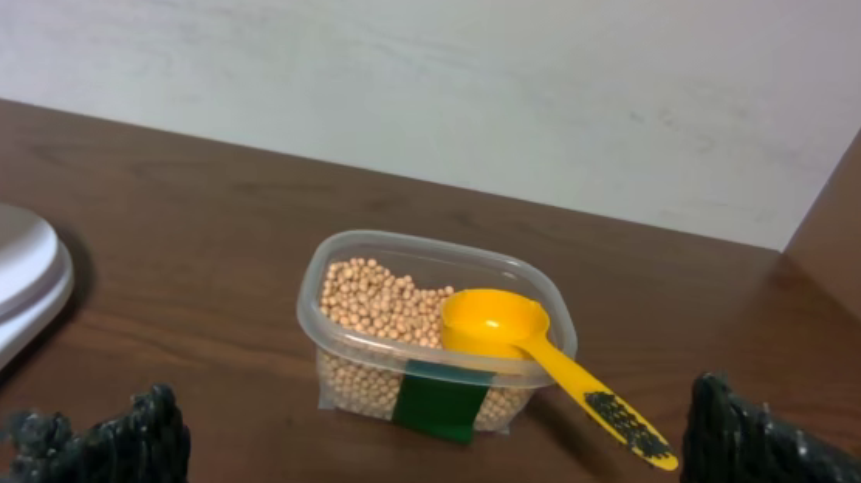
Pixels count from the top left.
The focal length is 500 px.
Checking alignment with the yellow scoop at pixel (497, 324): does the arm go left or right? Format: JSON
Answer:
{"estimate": "right"}
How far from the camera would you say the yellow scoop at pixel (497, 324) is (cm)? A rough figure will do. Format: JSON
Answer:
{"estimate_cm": 29}
